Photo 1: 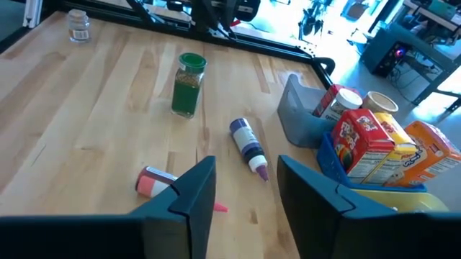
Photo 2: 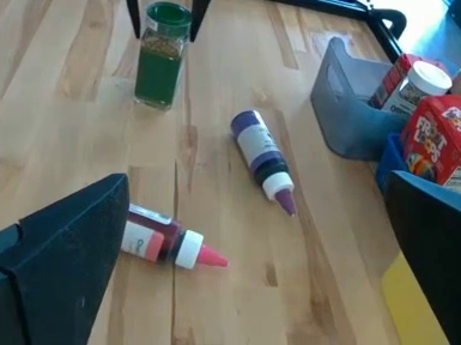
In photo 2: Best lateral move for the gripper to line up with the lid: right.
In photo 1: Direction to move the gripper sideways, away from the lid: left.
